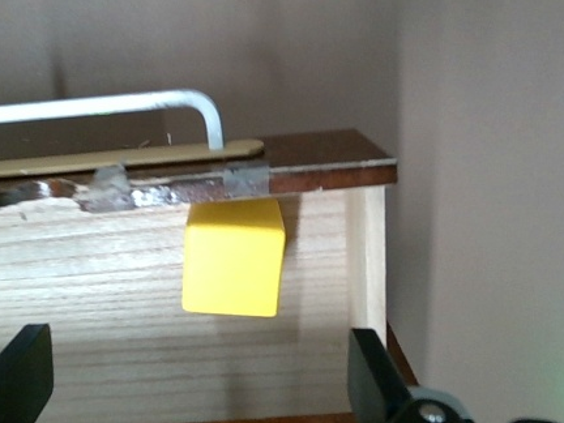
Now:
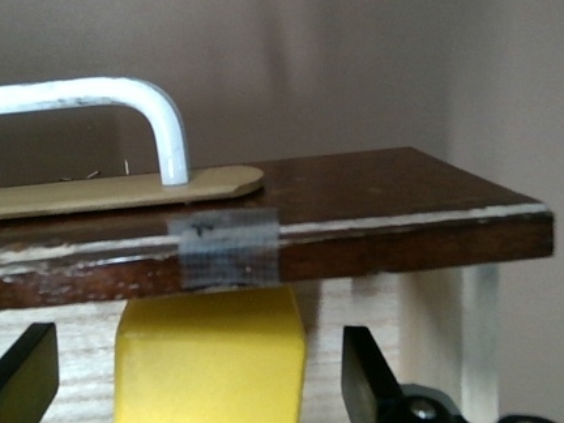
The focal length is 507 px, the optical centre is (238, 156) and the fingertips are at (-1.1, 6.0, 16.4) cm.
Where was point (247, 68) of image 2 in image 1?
[255, 68]
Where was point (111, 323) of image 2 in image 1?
[173, 231]
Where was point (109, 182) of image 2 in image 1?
[178, 148]
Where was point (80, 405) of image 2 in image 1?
[152, 283]
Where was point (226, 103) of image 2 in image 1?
[240, 93]
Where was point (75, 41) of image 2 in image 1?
[133, 48]
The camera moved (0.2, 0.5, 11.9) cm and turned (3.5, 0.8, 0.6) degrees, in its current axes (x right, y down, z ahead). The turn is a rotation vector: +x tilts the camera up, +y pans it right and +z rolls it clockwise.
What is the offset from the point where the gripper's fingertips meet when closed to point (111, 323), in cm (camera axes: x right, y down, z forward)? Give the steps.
Same point in image 1: (173, 231)
Lens distortion: small
With the camera's turn undone = (173, 231) rotated by (-3.5, -0.8, -0.6) degrees = (166, 264)
Shift in y = 264 − 323 = -59 px
Pixels from centre = 264 − 156 = 108 px
Depth = (focal length × move down − pixels from centre × move ahead) / shift = (507 × 0.5 − 108 × 11.9) / (-59) = (253.5 − 1285.2) / (-59) = -1031.7 / (-59) = 17.5 cm
Right of the camera = (x − centre x) × depth / focal length = (111 − 238) × 17.5 / 507 = -4.4 cm
Down from the camera = (y − centre y) × depth / focal length = (323 − 156) × 17.5 / 507 = 5.8 cm
Offset = (right, down, depth) − fingertips = (-4.4, 5.8, 17.5) − (-1.1, 6.0, 16.4) = (-3.3, -0.2, 1.1) cm
Between the fingers? maybe
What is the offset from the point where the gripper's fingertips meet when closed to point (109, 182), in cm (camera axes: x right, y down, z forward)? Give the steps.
Same point in image 1: (178, 148)
Lens distortion: small
With the camera's turn undone = (178, 148) rotated by (-3.5, -0.8, -0.6) degrees = (171, 180)
Shift in x = 171 − 109 = 62 px
Pixels from centre = 171 − 238 = -67 px
Depth = (focal length × move right − pixels from centre × move ahead) / shift = (507 × 0.2 − (-67) × 11.9) / 62 = (101.4 − (-797.3)) / 62 = 898.7 / 62 = 14.5 cm
Right of the camera = (x − centre x) × depth / focal length = (109 − 238) × 14.5 / 507 = -3.7 cm
Down from the camera = (y − centre y) × depth / focal length = (182 − 156) × 14.5 / 507 = 0.7 cm
Offset = (right, down, depth) − fingertips = (-3.7, 0.7, 14.5) − (-1.1, 6.0, 16.4) = (-2.6, -5.3, -1.9) cm
Between the fingers? no
